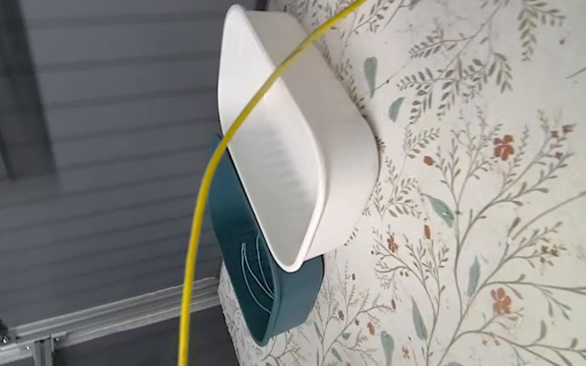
Input: Say the depth of pixel <294, 351>. Reply in plain English.
Output: 63.7 centimetres or so.
Input: Say the depth of pixel <482, 165>. Reply in plain English.
Output: 28.7 centimetres or so.
Input: Say the depth of pixel <441, 233>. Reply in plain English.
Output: 33.0 centimetres or so.
Input: Say the depth of pixel <464, 205>. Reply in plain English.
Output: 30.6 centimetres or so.
Input: Say the depth of pixel <406, 12>. Reply in plain English.
Output: 32.4 centimetres or so.
Input: Say the depth of pixel <163, 121>. Reply in plain English.
Output: 65.6 centimetres or so.
Input: Check: pixel <301, 67> nearer than 90 centimetres to camera? Answer yes or no.
Output: yes
